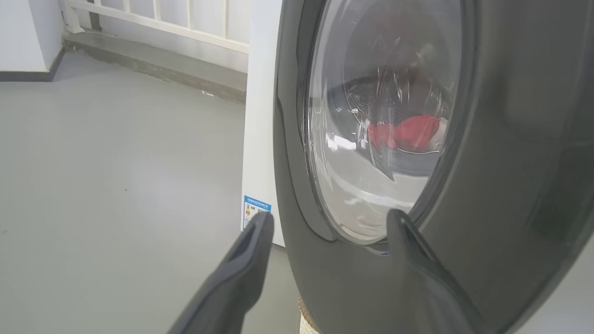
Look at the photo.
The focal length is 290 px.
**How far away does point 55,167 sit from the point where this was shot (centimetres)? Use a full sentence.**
The camera sees point 55,167 at a depth of 85.2 cm.

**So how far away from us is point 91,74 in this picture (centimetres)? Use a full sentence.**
Point 91,74 has a depth from the camera of 135.2 cm.

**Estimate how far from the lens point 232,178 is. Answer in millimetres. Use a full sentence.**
The range from the camera to point 232,178 is 905 mm.

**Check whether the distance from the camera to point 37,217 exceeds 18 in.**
Yes

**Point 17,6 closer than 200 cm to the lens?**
Yes

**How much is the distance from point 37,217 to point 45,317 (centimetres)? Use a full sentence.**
The 3D distance between point 37,217 and point 45,317 comes to 28.2 cm.

